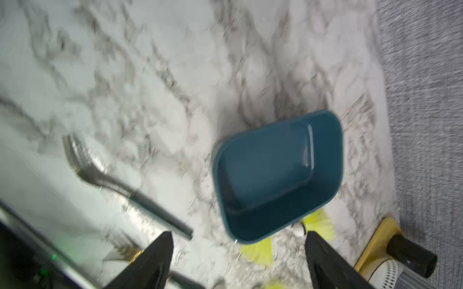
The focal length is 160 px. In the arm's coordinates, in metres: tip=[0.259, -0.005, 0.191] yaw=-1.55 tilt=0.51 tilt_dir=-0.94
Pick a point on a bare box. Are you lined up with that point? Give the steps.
Bare box: at (328, 159)
Going straight down, the gripper lands at: (188, 161)
Error right in the image: about 0.262 m
Error up in the image: about -0.014 m
Image right, in the arm's axes = (cos(yaw), sin(yaw)) = (cos(-1.55), sin(-1.55)) = (0.021, -1.000)
Image up, in the arm's axes = (-sin(yaw), cos(yaw)) = (1.000, 0.021)
Move = error right * image right + error up * image up = 0.262 * (0.021, -1.000) + (-0.014) * (1.000, 0.021) = (-0.008, -0.262) m
Goal = tip + move = (0.259, -0.005) + (-0.008, -0.262) = (0.251, -0.267) m
Distance to move = sqrt((-0.008)^2 + (-0.262)^2) = 0.262 m
Lined up (within 0.02 m)? 0.262 >= 0.02, so no
